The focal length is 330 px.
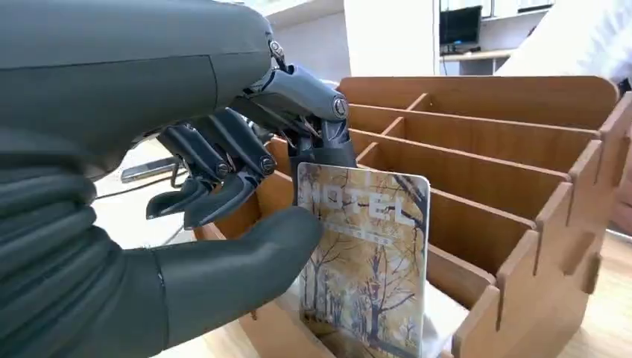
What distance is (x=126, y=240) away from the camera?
0.38m

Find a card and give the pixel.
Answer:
[365,261]
